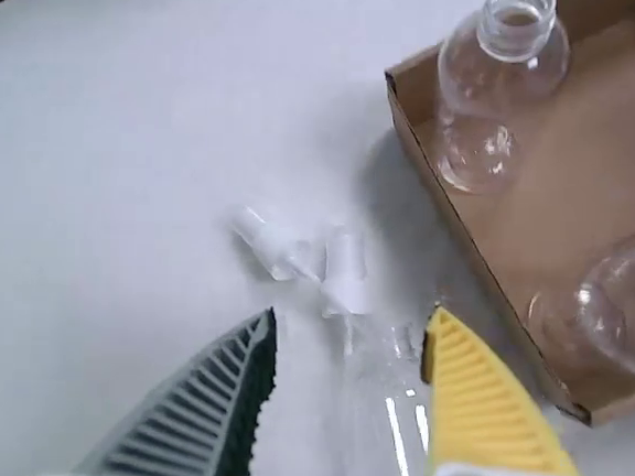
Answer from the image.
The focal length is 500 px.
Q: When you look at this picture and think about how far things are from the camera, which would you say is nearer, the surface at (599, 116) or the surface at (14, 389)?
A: surface at (599, 116)
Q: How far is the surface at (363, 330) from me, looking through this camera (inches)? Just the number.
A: 10.0
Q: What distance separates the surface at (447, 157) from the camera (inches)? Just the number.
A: 10.4
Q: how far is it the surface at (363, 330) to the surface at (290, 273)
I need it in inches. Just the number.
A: 1.9
